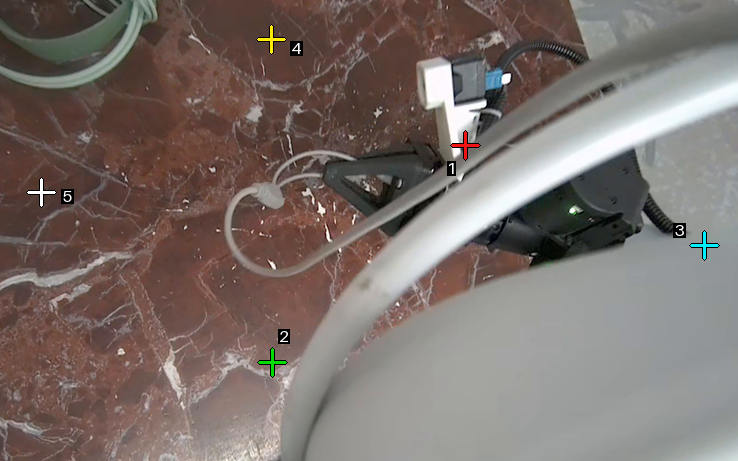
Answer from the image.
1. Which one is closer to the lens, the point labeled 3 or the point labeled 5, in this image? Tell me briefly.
the point labeled 3
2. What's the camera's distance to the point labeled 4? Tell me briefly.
Around 50.9 centimetres.
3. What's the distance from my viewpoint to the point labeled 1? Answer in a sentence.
It's about 37.1 centimetres away.
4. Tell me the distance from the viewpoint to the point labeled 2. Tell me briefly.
Approximately 45.4 centimetres.
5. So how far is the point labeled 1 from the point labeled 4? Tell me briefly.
About 27.4 centimetres, straight-line.
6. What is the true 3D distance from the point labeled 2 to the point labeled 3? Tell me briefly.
Around 43.0 centimetres, point to point.
